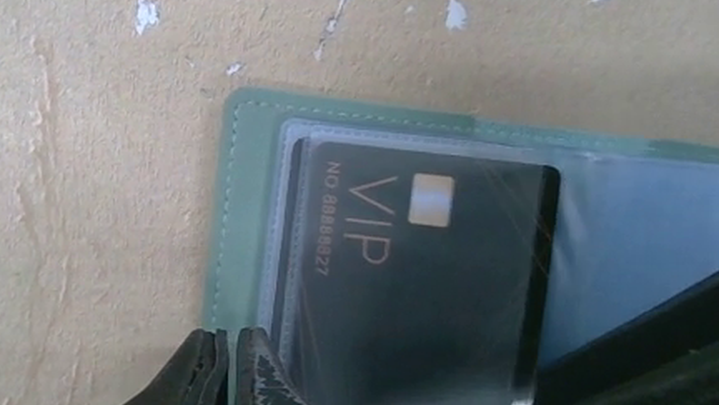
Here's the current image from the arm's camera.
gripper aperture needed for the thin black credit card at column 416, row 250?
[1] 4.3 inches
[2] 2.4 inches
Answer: [2]
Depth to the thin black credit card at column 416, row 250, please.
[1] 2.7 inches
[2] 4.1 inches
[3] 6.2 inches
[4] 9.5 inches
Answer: [3]
